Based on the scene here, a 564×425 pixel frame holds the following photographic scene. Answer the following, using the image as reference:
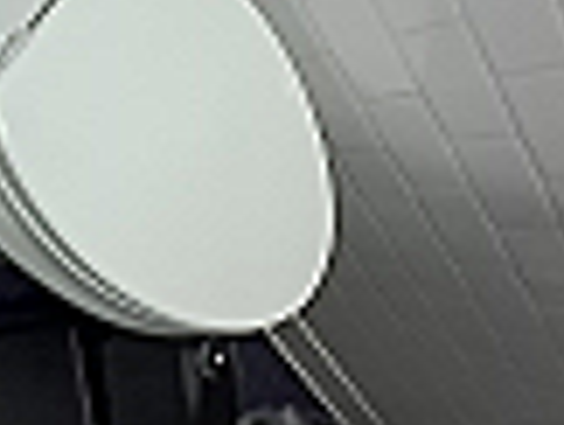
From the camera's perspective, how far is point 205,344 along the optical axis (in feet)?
2.836

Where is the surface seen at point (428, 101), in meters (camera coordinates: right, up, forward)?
(0.160, 0.127, 0.746)

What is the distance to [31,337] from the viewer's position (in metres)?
0.720

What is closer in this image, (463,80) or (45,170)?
(45,170)

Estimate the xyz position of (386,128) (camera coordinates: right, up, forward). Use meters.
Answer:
(0.124, 0.104, 0.806)

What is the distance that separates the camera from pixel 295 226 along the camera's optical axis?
0.740m

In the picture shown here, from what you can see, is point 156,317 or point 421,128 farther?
point 421,128

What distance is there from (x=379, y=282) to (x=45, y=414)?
0.572 m

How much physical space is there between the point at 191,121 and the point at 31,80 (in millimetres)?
177

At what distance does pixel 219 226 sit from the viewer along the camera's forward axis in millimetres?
647

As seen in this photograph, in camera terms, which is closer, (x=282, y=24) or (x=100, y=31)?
(x=100, y=31)

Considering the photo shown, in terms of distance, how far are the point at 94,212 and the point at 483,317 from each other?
2.226 ft

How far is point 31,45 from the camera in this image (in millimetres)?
495

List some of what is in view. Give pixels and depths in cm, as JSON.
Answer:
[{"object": "lid", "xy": [156, 142], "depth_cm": 58.9}]

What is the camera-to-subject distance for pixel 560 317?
36.46 inches

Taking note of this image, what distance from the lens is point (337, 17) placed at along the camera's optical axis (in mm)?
710

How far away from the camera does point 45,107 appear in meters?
0.500

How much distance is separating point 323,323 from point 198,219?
700mm
